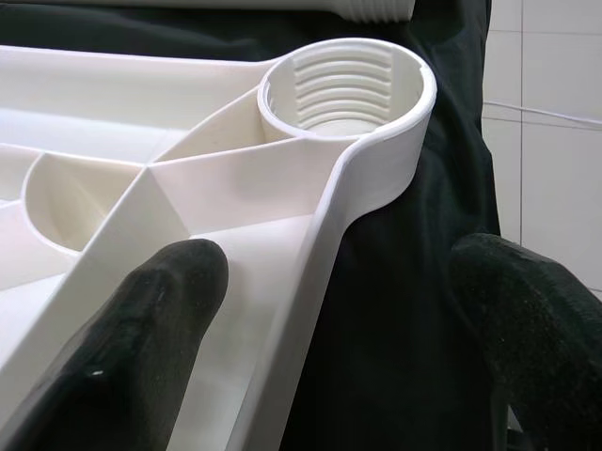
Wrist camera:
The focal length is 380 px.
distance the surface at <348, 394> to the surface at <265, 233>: 58 mm
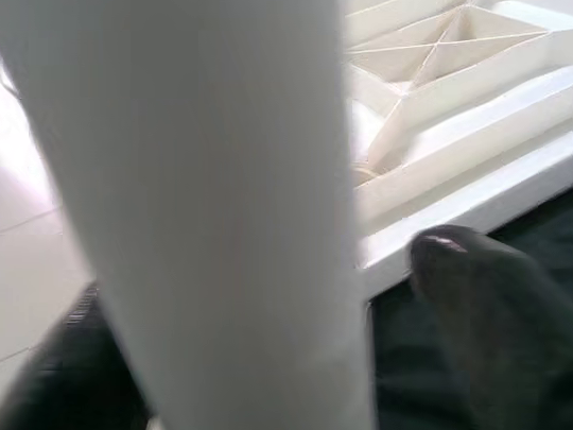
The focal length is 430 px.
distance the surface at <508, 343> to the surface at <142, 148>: 59 mm
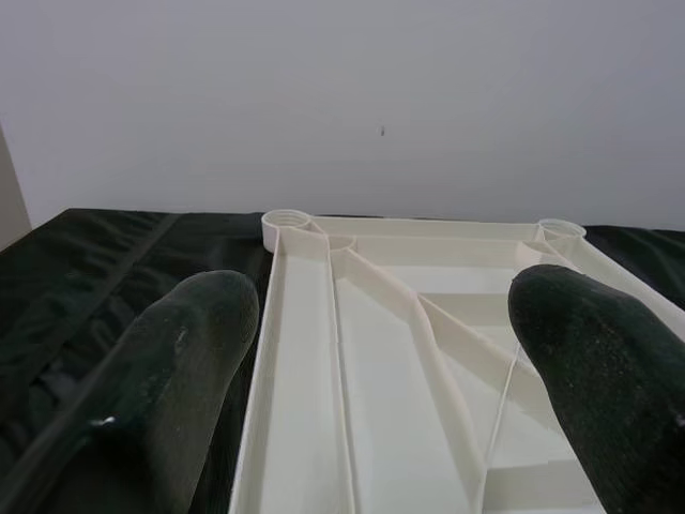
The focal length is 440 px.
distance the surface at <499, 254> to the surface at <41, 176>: 610 mm
